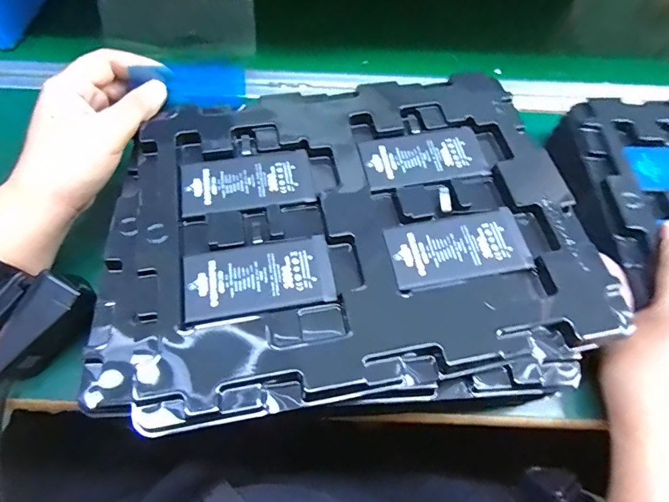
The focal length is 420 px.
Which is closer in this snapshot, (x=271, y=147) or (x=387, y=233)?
(x=387, y=233)

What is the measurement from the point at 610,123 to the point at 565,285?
19.1 cm

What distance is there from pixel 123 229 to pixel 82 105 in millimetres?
88

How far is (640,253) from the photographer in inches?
12.02

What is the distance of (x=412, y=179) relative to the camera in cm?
29.0

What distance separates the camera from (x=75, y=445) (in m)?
0.42

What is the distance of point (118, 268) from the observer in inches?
10.20

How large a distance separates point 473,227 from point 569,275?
0.201ft

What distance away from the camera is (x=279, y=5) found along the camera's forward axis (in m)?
0.60

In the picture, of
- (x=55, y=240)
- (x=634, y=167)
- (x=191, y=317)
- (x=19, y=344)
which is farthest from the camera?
(x=634, y=167)

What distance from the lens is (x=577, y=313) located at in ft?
0.78

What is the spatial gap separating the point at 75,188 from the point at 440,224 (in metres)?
0.24

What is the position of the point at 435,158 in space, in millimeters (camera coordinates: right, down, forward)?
(71, -66, 299)

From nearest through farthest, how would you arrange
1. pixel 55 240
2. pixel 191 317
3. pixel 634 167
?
pixel 191 317 → pixel 55 240 → pixel 634 167

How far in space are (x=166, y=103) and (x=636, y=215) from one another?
0.36 meters

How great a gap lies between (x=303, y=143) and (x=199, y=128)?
0.241 ft

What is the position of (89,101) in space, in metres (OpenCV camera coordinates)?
(-0.168, -0.103, 0.290)

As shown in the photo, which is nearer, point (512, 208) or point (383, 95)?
point (512, 208)

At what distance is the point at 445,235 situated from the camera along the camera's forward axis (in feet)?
0.88

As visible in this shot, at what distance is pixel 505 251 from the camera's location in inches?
10.33

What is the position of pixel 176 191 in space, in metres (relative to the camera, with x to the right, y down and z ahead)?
(-0.102, -0.039, 0.274)

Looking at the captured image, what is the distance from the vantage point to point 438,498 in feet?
1.47

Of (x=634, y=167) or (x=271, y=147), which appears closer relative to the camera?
(x=271, y=147)
